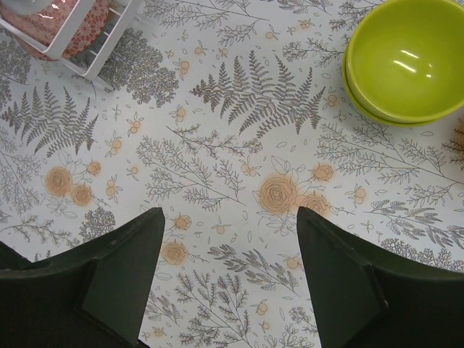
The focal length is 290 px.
Depth-wise, along the approach, the dish rack at [125, 12] lies in front of the fingers by 10.2 in.
The approach-axis offset between the TCP and the lime green bowl at [404, 54] is 7.3 in.
Relative to the gripper, the lime green bowl at [404, 54] is on the right.
